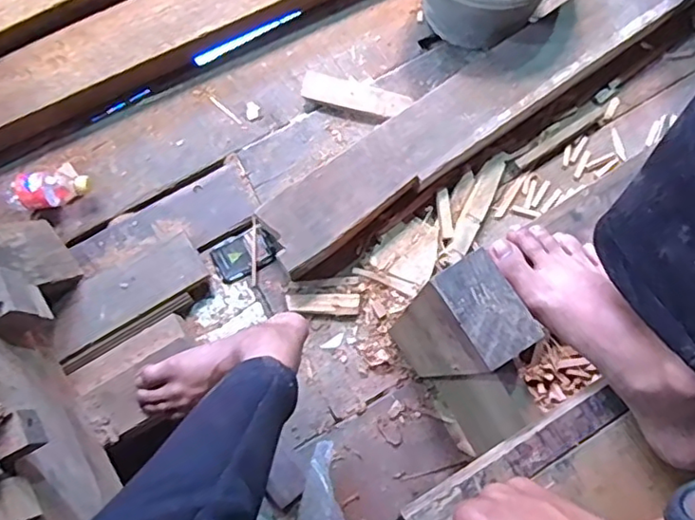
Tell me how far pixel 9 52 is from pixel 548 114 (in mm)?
929

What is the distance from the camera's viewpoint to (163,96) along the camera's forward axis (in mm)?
1056

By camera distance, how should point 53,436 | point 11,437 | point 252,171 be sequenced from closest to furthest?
point 11,437
point 53,436
point 252,171

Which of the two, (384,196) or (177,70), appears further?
(177,70)

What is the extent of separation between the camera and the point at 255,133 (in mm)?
1056

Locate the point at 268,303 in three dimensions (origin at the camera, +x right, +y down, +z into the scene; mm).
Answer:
(-134, 73, 1008)

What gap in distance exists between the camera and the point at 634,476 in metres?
0.48

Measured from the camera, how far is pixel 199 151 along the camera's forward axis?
1048 mm

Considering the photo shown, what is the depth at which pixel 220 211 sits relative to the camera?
1.02 meters

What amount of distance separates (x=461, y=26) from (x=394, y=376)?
24.24 inches

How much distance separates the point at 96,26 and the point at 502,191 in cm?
74.3

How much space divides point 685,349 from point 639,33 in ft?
2.68

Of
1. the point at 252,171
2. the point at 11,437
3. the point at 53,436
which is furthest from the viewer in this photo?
the point at 252,171

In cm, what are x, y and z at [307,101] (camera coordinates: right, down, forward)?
(-7.2, -28.3, 106.3)

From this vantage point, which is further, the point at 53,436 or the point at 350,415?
the point at 350,415

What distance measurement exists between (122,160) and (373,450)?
647mm

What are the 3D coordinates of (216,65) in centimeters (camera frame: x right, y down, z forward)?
(-23.7, -35.1, 108.0)

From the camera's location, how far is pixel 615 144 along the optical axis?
1.07 meters

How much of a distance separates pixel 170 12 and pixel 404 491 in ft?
2.88

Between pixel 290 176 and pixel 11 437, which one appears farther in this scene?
pixel 290 176

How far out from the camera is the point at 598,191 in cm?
57.3

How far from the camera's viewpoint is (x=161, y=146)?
1.04m

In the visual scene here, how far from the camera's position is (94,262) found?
3.244 feet
